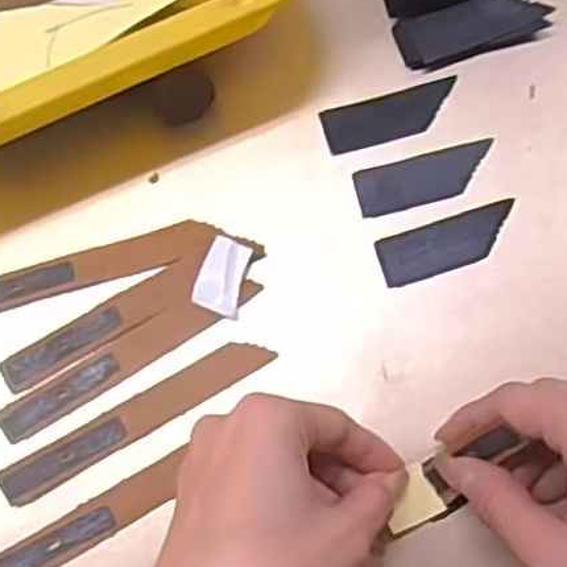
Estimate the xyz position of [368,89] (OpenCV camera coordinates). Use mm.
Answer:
(40, -92, 386)

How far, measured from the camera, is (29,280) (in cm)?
36.9

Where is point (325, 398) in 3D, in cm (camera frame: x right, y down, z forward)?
(1.8, 5.0, 34.6)

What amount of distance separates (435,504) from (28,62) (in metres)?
0.260

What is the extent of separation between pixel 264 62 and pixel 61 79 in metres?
0.105

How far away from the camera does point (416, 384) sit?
34.6 centimetres

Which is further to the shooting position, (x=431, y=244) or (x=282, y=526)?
(x=431, y=244)

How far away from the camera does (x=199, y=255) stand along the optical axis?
0.364 m

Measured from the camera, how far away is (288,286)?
36.2cm

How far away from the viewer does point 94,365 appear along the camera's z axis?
0.357m

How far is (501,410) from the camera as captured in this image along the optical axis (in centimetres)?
29.1

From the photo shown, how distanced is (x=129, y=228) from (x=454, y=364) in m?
0.157

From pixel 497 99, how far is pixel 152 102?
160 mm

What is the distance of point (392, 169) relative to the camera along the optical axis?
14.69 inches

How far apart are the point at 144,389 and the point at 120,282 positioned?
50mm

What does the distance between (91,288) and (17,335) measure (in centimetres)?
3.8

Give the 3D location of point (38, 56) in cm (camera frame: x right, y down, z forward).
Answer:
(-10.7, -10.0, 36.7)

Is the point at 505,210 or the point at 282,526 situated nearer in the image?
the point at 282,526

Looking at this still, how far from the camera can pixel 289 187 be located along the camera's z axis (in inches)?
14.76

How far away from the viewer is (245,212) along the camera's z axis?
1.224ft
